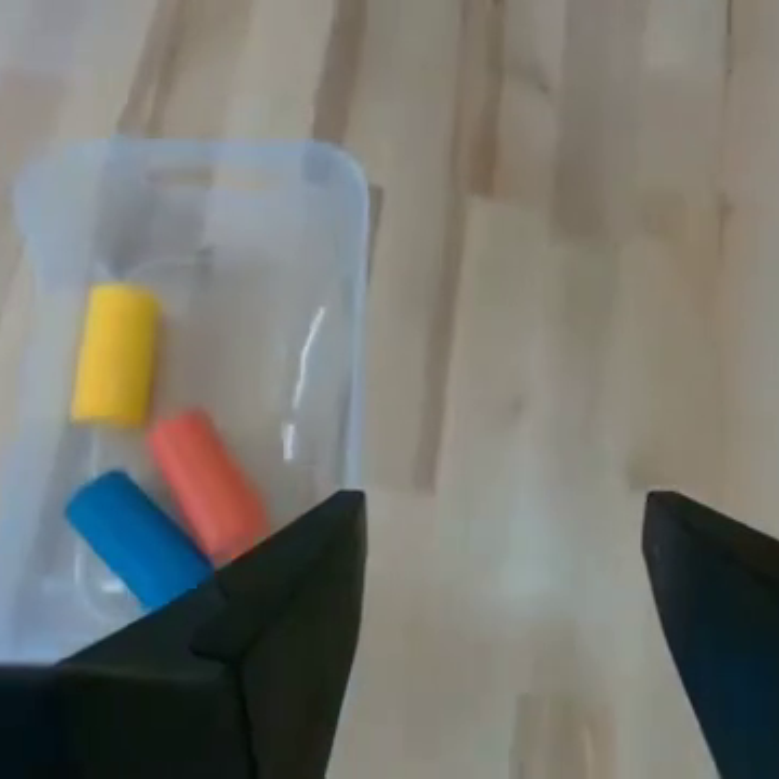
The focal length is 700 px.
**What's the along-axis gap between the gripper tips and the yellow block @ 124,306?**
20 cm from the fingertips.

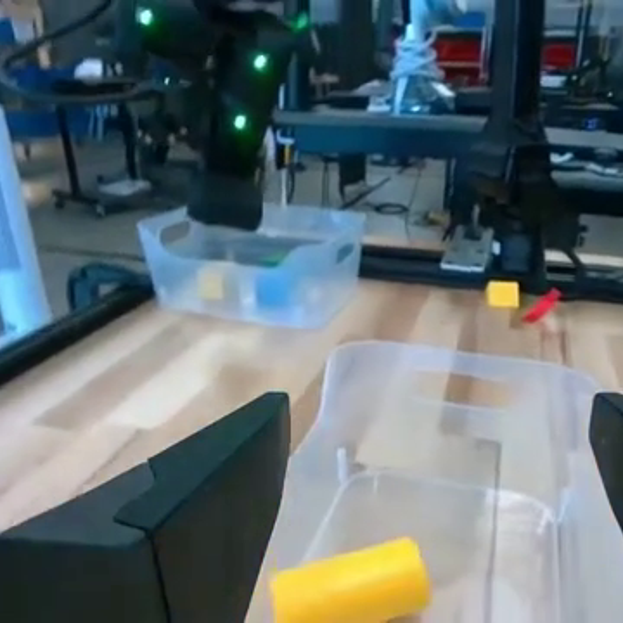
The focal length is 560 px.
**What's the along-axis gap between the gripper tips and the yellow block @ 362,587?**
8 cm from the fingertips.

